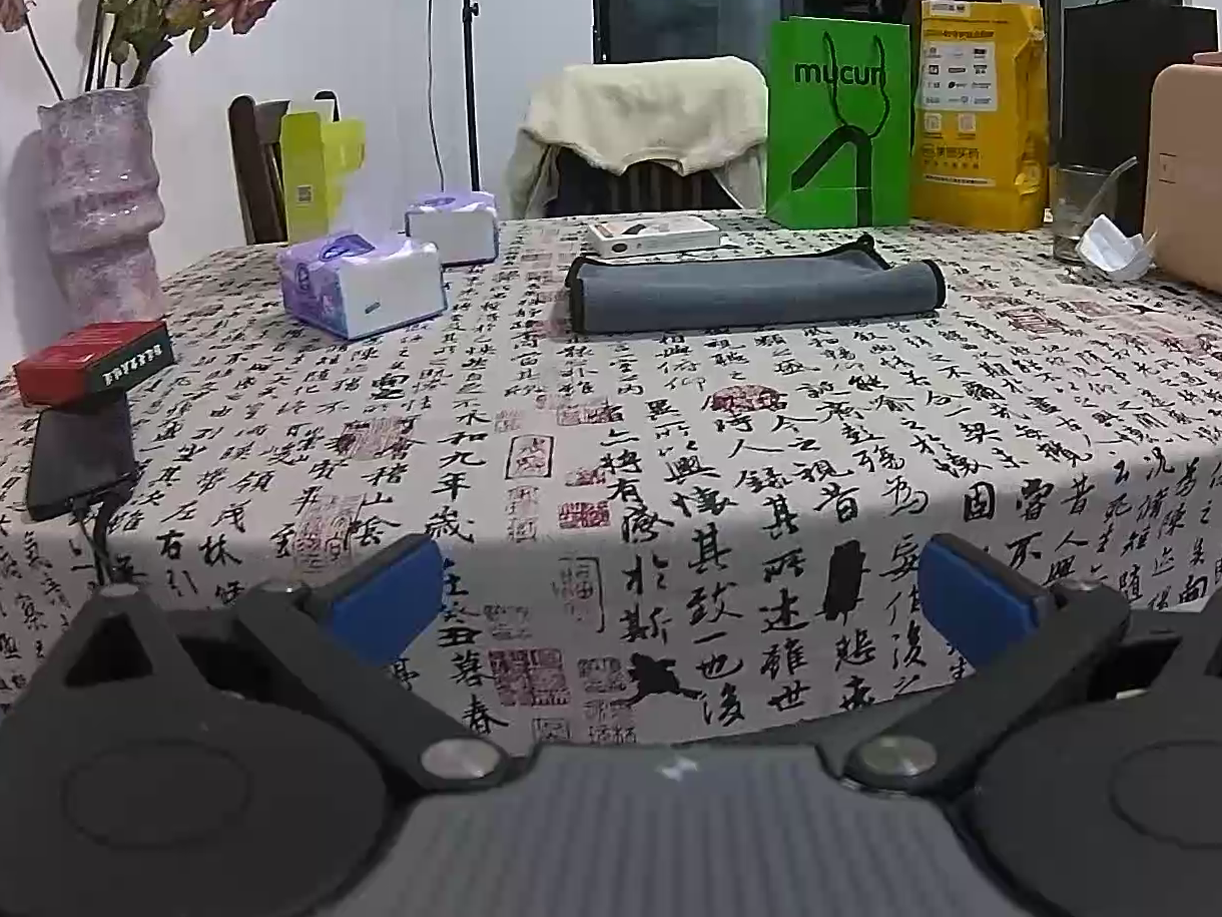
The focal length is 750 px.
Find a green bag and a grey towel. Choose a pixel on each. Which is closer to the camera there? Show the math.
Green bag: at (838, 74), depth ≈ 87.3 cm
Grey towel: at (844, 283), depth ≈ 56.4 cm
Compare the depths: 56.4 < 87.3
Answer: grey towel
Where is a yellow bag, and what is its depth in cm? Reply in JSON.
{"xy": [984, 65], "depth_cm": 86.4}
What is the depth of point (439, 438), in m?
0.39
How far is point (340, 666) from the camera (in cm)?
7.2
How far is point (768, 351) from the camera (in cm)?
50.6
